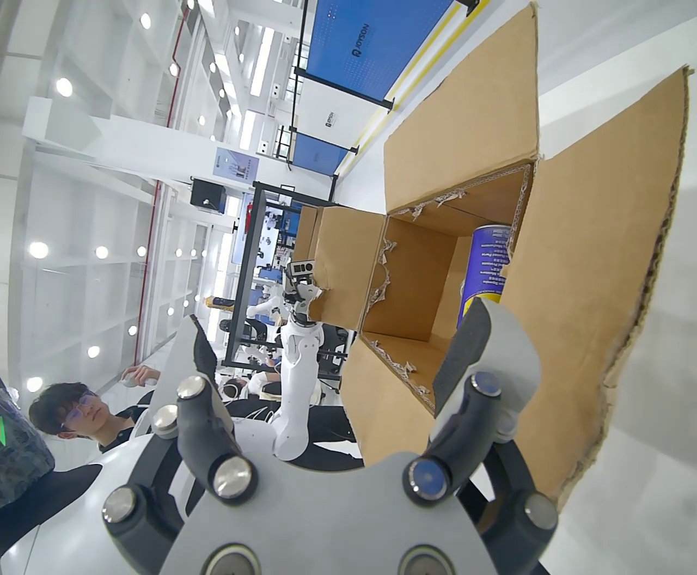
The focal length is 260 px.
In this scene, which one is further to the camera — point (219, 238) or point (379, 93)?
point (219, 238)

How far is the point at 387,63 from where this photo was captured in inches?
92.77

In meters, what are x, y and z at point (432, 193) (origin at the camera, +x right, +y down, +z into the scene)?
(0.116, -0.120, 0.344)

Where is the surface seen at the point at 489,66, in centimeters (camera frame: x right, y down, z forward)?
(13.6, -20.5, 23.3)

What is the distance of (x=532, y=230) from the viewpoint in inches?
8.32

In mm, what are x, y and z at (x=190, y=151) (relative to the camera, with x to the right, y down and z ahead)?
(-2145, -1870, 3624)

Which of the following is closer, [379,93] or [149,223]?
[379,93]

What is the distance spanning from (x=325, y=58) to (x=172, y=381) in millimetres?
3155

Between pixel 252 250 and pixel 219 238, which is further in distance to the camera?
pixel 219 238

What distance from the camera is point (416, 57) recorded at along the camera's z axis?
2281 millimetres

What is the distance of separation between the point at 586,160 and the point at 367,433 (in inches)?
14.89

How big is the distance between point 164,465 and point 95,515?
416 mm

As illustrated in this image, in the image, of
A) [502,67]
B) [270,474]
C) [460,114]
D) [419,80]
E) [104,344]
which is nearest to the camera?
[270,474]

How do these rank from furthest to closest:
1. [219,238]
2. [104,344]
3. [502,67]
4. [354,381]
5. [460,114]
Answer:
[219,238], [104,344], [354,381], [460,114], [502,67]

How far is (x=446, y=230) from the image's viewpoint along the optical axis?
50.9 centimetres

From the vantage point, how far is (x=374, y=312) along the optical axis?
541 millimetres

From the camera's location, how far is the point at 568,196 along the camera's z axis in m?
0.187

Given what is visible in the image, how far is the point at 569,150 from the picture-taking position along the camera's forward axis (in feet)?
0.615

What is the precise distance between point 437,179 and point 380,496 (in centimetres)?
34.1

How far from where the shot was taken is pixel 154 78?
446.5cm

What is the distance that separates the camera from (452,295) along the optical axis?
0.517 m

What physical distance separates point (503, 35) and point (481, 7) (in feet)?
7.503

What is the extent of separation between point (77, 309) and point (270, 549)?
18.264 ft
